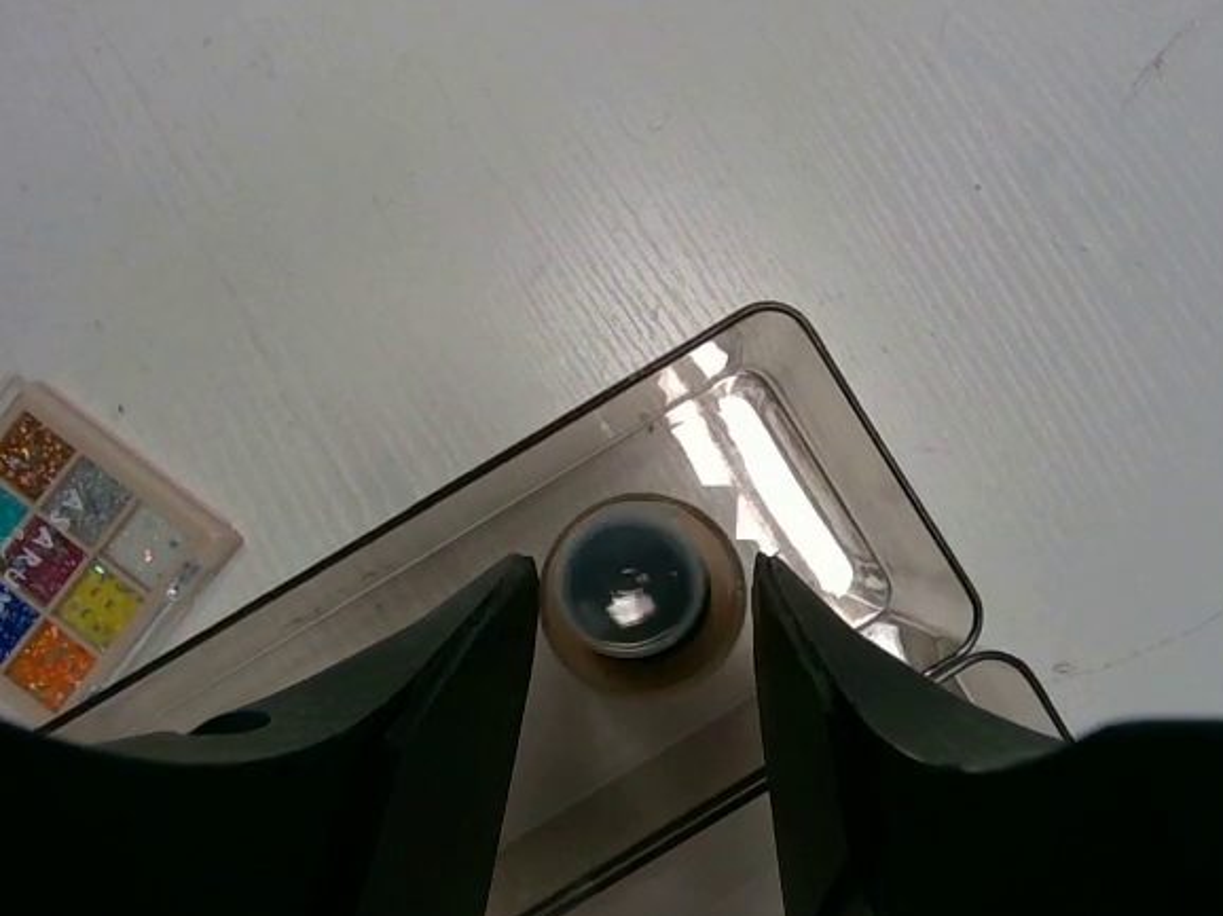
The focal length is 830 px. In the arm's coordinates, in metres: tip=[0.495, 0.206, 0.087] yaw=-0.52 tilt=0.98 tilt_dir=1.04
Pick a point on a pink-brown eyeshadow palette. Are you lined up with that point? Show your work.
Pink-brown eyeshadow palette: at (111, 551)
Going straight down, the gripper lands at: (642, 576)
Gap right in the image ≈ -0.140 m
Gap up in the image ≈ 0.004 m
Image right, in the arm's axes = (cos(yaw), sin(yaw)) = (cos(-0.52), sin(-0.52)) = (0.868, -0.497)
Image up, in the arm's axes = (-sin(yaw), cos(yaw)) = (0.497, 0.868)
Move = gap right × image right + gap up × image up = -0.140 × (0.868, -0.497) + 0.004 × (0.497, 0.868) = (-0.120, 0.073) m
Goal = tip + move = (0.495, 0.206) + (-0.120, 0.073) = (0.375, 0.279) m
Length of the move = √((-0.120)² + 0.073²) = 0.140 m
Lined up (within 0.02 m)? 0.140 ≥ 0.02, so no
